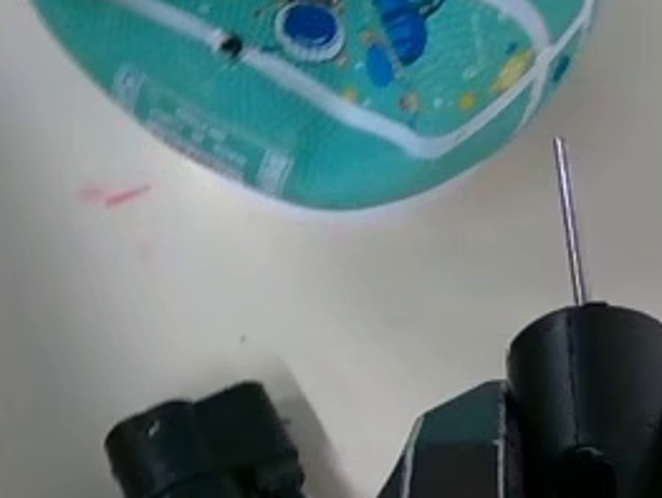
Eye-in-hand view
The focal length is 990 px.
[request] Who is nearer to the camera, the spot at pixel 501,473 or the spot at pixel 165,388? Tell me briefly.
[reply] Looks like the spot at pixel 501,473.
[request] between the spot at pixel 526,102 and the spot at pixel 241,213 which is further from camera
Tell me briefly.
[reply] Farther: the spot at pixel 241,213
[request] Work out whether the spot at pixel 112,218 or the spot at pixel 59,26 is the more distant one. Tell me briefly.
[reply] The spot at pixel 112,218 is the more distant one.
